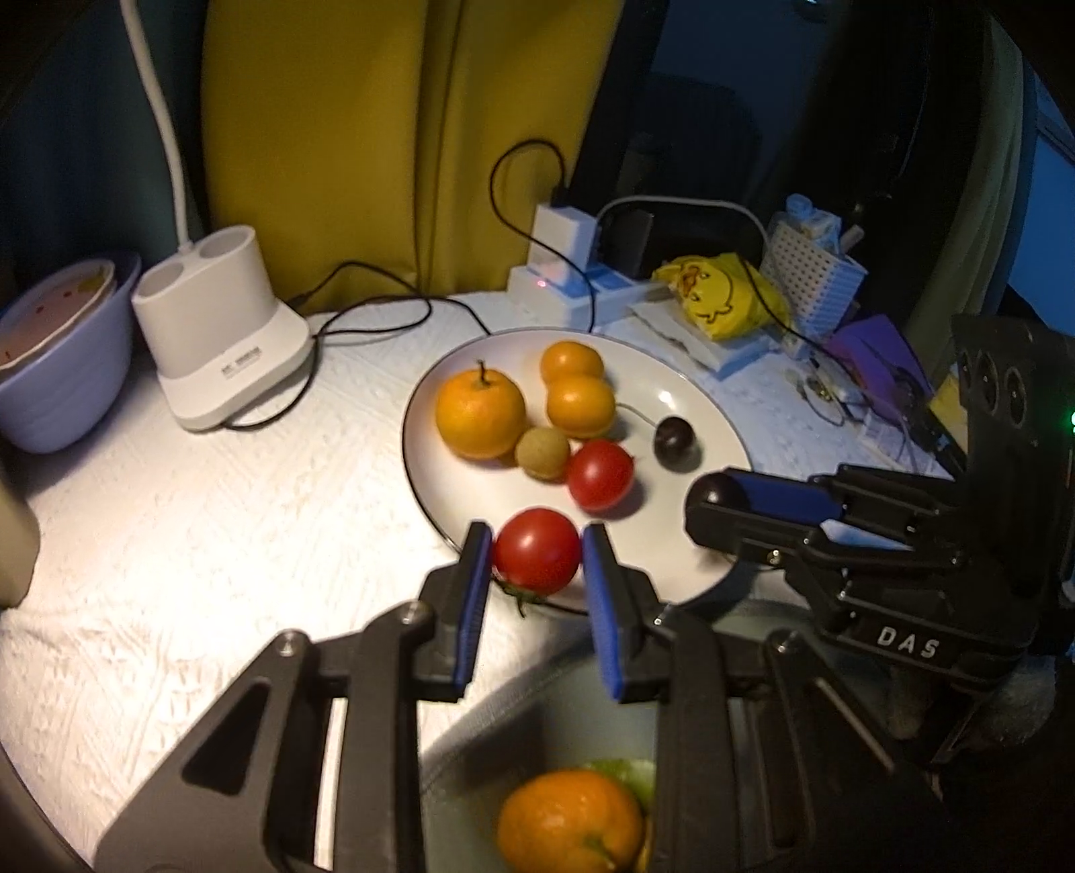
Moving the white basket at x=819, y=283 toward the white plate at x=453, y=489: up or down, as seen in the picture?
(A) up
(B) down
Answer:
B
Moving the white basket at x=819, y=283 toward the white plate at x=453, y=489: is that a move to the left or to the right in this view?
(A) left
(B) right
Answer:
A
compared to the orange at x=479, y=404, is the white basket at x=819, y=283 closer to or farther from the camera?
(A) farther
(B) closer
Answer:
A
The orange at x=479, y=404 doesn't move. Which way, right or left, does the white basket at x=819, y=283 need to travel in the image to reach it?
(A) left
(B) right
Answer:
A
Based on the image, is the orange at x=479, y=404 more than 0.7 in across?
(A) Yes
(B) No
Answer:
A
